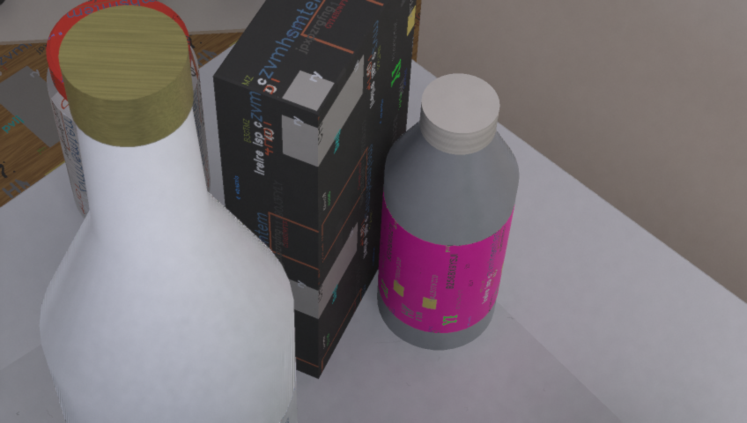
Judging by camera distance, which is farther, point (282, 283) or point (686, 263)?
point (686, 263)

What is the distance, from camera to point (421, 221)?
552mm

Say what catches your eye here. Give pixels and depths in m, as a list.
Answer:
- box (315,147): 0.483 m

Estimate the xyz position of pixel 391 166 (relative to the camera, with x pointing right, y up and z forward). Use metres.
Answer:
(0.007, 0.018, 0.559)

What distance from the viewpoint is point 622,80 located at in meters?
0.789

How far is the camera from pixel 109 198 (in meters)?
0.348

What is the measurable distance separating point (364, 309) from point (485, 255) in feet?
0.285

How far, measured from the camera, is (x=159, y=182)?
1.125 ft

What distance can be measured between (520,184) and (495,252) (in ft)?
0.368

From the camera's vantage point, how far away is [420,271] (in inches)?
22.80

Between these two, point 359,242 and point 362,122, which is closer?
point 362,122

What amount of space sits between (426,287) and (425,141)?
7.6cm

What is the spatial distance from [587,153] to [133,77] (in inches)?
22.33

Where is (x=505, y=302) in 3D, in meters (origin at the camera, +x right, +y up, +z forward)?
(0.061, -0.042, 0.643)

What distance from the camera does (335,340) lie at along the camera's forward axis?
0.619 metres

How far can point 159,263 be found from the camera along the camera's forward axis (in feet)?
1.204

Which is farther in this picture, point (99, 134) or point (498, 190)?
point (498, 190)

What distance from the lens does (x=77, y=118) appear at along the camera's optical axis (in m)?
0.329
